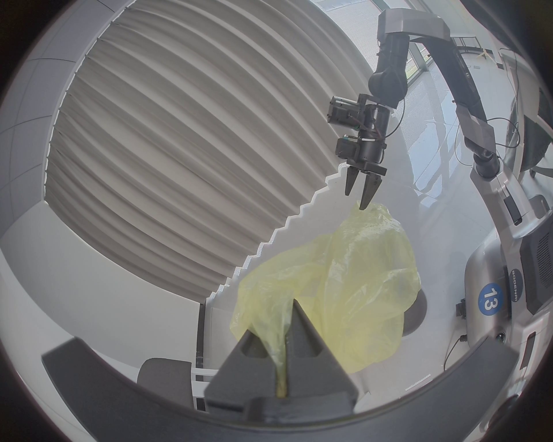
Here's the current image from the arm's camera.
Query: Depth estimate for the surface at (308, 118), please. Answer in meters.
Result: 1.04
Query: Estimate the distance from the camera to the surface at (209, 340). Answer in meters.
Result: 1.41
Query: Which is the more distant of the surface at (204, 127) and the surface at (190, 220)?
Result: surface at (190, 220)
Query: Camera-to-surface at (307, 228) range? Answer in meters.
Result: 1.30
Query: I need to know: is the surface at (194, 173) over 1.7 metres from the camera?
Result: Nope.
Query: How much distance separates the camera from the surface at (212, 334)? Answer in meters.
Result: 1.44
